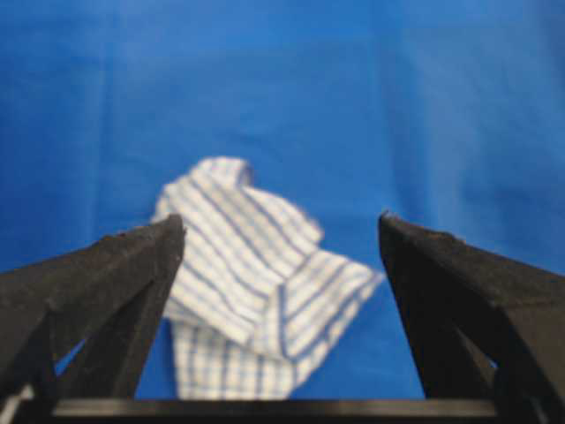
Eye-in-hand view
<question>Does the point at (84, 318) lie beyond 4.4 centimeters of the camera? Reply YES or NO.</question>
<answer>YES.</answer>
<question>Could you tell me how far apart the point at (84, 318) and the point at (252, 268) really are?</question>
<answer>About 37.3 centimeters.</answer>
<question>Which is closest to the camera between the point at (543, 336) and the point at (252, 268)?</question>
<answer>The point at (543, 336).</answer>
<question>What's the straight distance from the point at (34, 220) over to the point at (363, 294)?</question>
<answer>About 30.4 centimeters.</answer>
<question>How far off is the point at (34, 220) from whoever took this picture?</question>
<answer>About 51.5 centimeters.</answer>
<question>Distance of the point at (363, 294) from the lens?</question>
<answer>About 46.6 centimeters.</answer>
